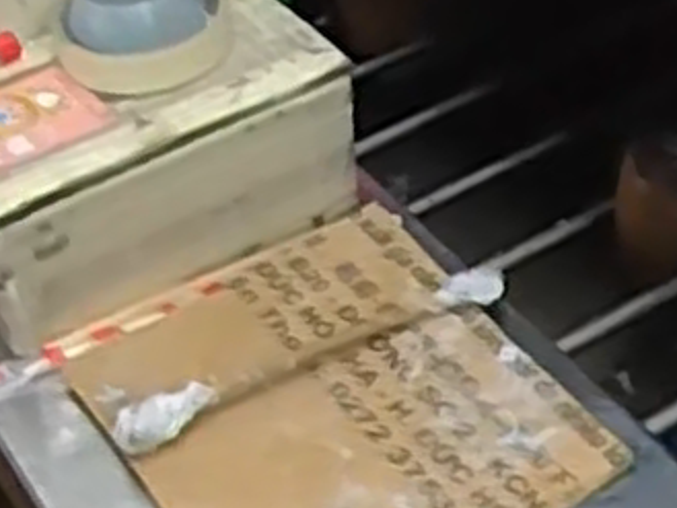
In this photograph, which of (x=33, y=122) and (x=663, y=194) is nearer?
(x=33, y=122)

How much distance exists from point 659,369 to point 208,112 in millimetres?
370

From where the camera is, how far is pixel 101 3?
2.204 feet

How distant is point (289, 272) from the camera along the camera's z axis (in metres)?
0.689

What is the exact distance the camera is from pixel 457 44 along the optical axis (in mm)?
970

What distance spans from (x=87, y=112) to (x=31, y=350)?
0.116m

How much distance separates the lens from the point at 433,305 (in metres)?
0.660

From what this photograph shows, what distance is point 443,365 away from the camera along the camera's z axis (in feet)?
2.099

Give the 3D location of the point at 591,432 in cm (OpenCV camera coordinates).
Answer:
(10.8, 7.6, 60.4)

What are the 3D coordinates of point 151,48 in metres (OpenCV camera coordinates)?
(-0.091, -0.099, 0.681)

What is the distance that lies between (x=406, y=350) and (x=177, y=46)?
0.184 metres

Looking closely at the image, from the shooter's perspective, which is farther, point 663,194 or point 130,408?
point 663,194

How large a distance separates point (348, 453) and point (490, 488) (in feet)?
0.204

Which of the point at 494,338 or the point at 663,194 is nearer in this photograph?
the point at 494,338

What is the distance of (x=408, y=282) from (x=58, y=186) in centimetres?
17.0

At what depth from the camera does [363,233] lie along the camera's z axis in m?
0.703

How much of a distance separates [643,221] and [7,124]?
328mm

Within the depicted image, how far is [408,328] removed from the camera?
653mm

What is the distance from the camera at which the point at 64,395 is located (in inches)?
26.01

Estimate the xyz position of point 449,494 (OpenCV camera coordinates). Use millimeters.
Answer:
(46, 100, 587)

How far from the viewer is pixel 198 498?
0.592m
